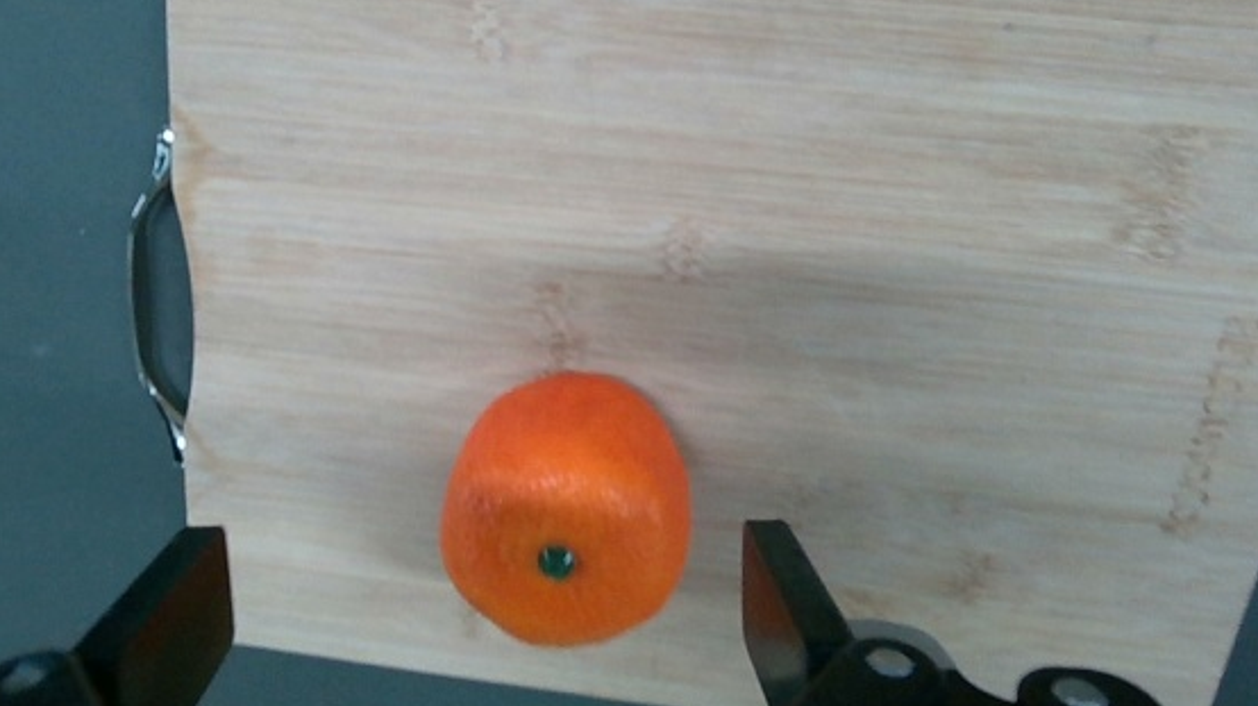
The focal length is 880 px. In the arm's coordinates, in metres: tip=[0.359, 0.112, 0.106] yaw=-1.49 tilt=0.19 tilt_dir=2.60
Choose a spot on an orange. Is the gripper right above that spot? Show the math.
Orange: pixel (566, 507)
Where the gripper would land: (536, 416)
Offset right in the image ~ 0.010 m
Offset up in the image ~ -0.015 m
Image right, in the arm's axes = (cos(yaw), sin(yaw)) = (cos(-1.49), sin(-1.49)) = (0.081, -0.997)
Image up, in the arm's axes = (-sin(yaw), cos(yaw)) = (0.997, 0.081)
Move = offset right * image right + offset up * image up = 0.010 * (0.081, -0.997) + (-0.015) * (0.997, 0.081) = (-0.014, -0.011) m
New position = tip + move = (0.359, 0.112) + (-0.014, -0.011) = (0.345, 0.101) m
Distance to move = sqrt((-0.014)**2 + (-0.011)**2) = 0.018 m
Lined up (within 0.02 m)? 0.018 < 0.02, so yes
